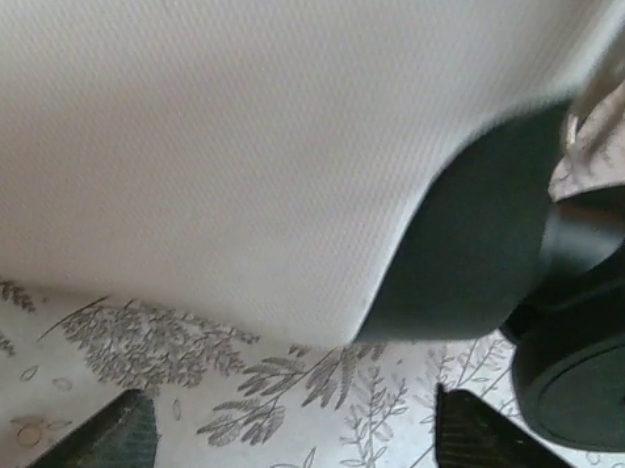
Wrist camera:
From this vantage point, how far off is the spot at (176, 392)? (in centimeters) 18.8 centimeters
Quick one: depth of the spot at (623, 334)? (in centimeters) 10.7 centimeters
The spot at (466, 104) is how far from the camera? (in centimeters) 7.0 centimeters
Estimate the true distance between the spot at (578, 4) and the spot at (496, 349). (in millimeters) 199 millimeters
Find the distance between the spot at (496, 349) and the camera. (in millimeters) 242 millimeters
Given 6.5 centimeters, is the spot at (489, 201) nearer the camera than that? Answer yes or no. no
